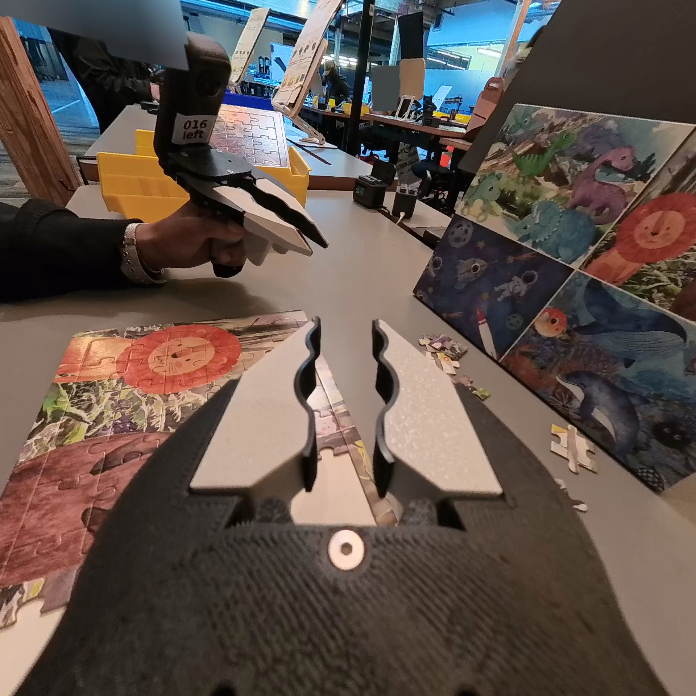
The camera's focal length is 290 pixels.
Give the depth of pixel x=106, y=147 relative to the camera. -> Approximately 70.5 centimeters
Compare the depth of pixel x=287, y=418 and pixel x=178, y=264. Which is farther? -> Pixel x=178, y=264
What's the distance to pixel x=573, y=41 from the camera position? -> Approximately 29.9 centimeters
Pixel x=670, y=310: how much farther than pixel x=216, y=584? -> Approximately 17.0 centimeters
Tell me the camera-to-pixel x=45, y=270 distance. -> Approximately 29.6 centimeters
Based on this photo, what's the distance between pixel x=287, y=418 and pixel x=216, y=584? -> Approximately 3.9 centimeters
